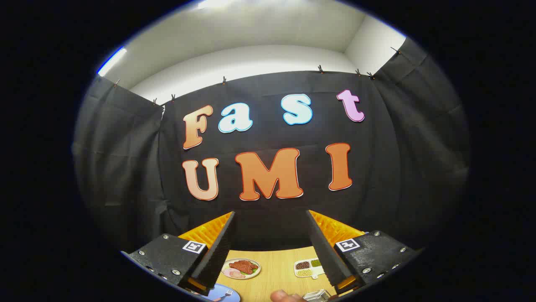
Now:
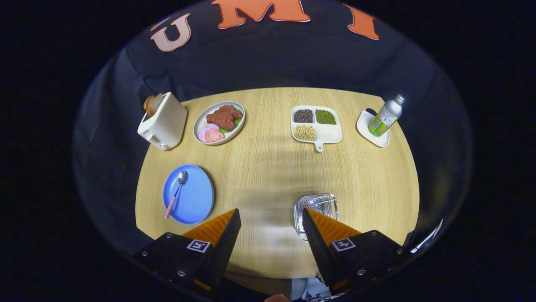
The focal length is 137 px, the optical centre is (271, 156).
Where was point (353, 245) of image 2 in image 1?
on the gripper
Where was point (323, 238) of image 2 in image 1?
on the gripper
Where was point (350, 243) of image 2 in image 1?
on the gripper
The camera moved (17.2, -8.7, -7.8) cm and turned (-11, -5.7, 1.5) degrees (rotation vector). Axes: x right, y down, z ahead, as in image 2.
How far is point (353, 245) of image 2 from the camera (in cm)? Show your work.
Same point in image 1: it moves with the camera, so can't triangulate
Depth by eye ≈ 5.9 cm
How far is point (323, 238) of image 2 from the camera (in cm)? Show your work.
Same point in image 1: it moves with the camera, so can't triangulate
Depth by eye ≈ 8.2 cm
